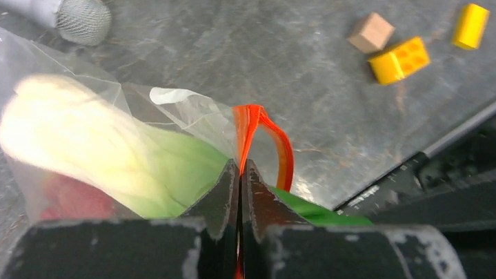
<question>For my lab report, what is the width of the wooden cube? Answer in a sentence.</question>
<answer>I'd say 3.8 centimeters.</answer>
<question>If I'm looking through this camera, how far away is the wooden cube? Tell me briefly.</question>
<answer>Maybe 32.3 centimeters.</answer>
